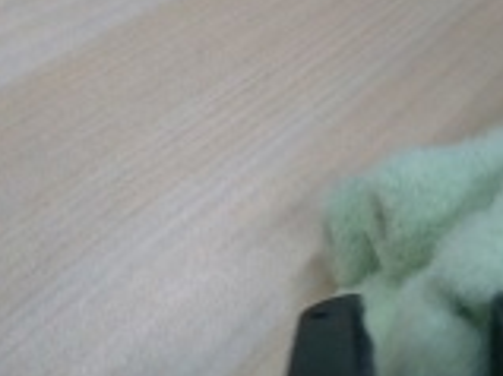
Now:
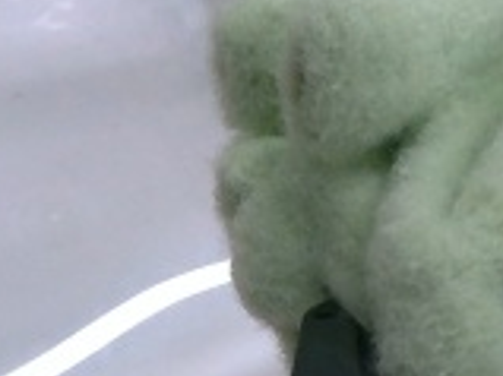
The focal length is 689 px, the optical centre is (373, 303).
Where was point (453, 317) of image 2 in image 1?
moved
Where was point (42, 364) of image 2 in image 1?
out of view
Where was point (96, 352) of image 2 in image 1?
out of view
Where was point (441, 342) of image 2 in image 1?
moved
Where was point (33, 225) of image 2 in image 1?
out of view
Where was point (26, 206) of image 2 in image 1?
out of view
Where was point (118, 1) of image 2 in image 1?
out of view
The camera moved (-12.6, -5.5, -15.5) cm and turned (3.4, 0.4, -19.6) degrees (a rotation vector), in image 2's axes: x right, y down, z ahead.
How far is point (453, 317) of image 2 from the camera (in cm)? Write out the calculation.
Match in image 1: it moved, so can't triangulate
Estimated depth ≈ 7.7 cm
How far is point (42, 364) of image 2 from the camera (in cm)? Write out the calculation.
Match in image 1: out of view, so can't triangulate
Estimated depth ≈ 19.9 cm
